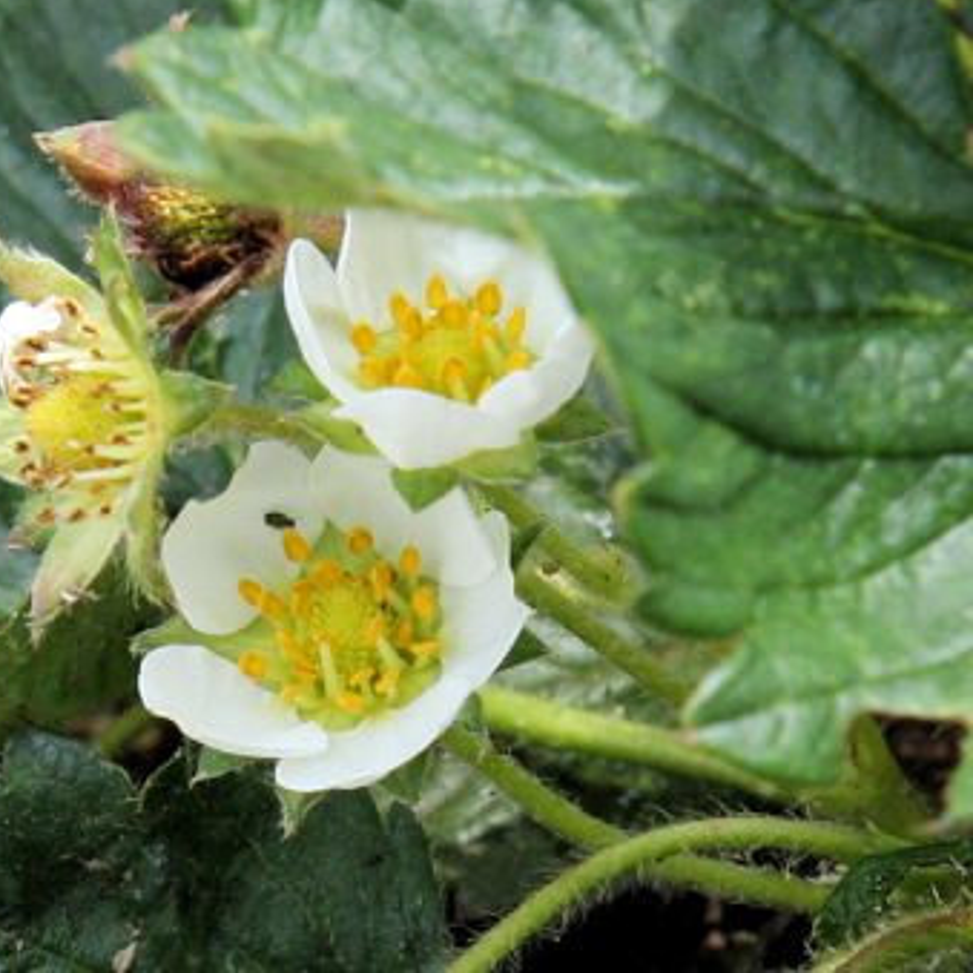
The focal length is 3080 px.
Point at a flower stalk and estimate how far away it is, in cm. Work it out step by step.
Pixel: (609, 836)
Opposite edges: (443, 741), (816, 911)
Apparent span = sqrt((816 - 443)**2 + (911 - 741)**2) = 410 px
Real span ~ 2.7 cm
Depth = focal length * real span / apparent span = 3080 * 2.7 / 410 = 20.3 cm
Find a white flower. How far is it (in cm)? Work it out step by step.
Pixel: (328, 618)
Opposite edges: (142, 664), (512, 575)
Apparent span = sqrt((512 - 142)**2 + (664 - 575)**2) = 381 px
Real span ~ 2.5 cm
Depth = focal length * real span / apparent span = 3080 * 2.5 / 381 = 20.2 cm
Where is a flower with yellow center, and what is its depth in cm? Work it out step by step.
Pixel: (67, 417)
Opposite edges: (55, 262), (76, 592)
Apparent span = sqrt((76 - 55)**2 + (592 - 262)**2) = 331 px
Real span ~ 2.1 cm
Depth = focal length * real span / apparent span = 3080 * 2.1 / 331 = 19.5 cm
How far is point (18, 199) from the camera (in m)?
0.255
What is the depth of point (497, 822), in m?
0.233
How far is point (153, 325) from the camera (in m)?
0.192
